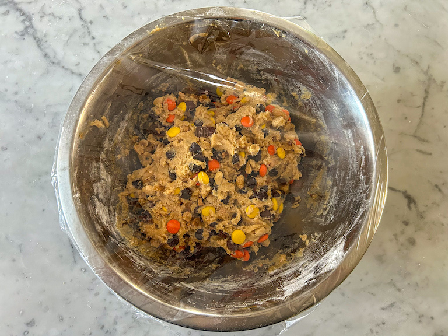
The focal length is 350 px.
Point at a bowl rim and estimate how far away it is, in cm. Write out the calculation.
Position in the image: (133, 291)
Edge pixels: (61, 224), (378, 123)
Apparent size = sqrt((378 - 61)^2 + (224 - 123)^2) = 333 px
Physical size: about 26.6 cm
Depth = focal length * physical size / apparent size = 350 * 26.6 / 333 = 28.0 cm
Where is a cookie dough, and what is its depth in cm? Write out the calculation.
Position in the image: (211, 172)
Edge pixels: (130, 244), (281, 108)
Apparent size = sqrt((281 - 130)^2 + (244 - 108)^2) = 203 px
Physical size: about 19.8 cm
Depth = focal length * physical size / apparent size = 350 * 19.8 / 203 = 34.1 cm
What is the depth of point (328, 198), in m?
0.33
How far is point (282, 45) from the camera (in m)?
0.30
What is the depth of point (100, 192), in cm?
30.5
